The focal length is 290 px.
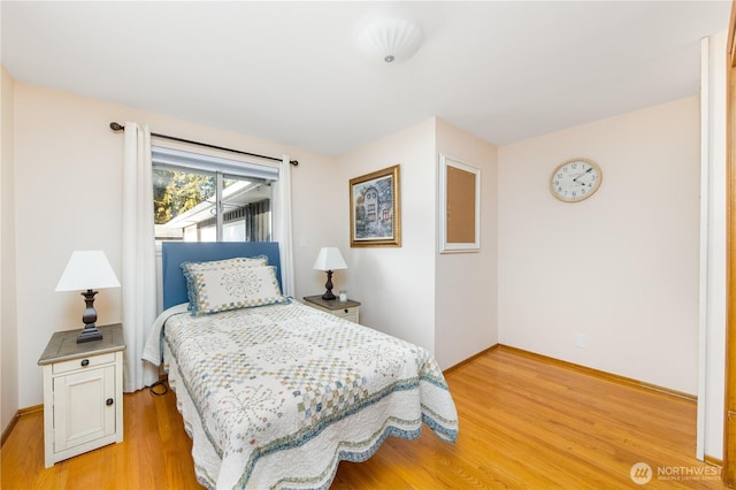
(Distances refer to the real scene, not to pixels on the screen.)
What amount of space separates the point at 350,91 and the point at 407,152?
34.6 inches

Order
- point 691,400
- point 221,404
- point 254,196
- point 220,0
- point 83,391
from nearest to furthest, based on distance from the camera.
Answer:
1. point 221,404
2. point 220,0
3. point 83,391
4. point 691,400
5. point 254,196

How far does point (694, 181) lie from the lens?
2158 mm

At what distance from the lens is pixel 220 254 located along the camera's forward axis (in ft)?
9.05

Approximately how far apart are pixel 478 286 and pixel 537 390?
1053mm

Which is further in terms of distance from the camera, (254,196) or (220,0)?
(254,196)

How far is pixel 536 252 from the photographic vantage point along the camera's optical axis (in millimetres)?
3041

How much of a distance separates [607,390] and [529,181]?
80.0 inches

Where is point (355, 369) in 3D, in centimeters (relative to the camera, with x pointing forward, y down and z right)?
(137, 60, -6)

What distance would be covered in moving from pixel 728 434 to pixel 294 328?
2269mm

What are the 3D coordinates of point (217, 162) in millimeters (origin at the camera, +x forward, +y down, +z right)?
(2801, -806, -1471)

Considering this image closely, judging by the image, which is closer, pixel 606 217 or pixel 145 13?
pixel 145 13

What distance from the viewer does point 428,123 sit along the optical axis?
259 cm

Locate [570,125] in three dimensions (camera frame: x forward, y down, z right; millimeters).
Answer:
(2727, -1136, 1937)

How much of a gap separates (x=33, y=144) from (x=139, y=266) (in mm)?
1058

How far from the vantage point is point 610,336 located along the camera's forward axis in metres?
2.57

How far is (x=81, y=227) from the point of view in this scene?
2.15 metres

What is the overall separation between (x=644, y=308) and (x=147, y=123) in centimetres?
446

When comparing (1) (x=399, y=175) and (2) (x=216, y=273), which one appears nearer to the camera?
(2) (x=216, y=273)

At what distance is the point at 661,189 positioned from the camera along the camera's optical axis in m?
2.31

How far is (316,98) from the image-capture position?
7.24 feet

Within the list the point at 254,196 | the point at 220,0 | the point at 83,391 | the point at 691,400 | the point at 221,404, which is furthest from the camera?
the point at 254,196

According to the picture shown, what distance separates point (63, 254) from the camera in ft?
6.88
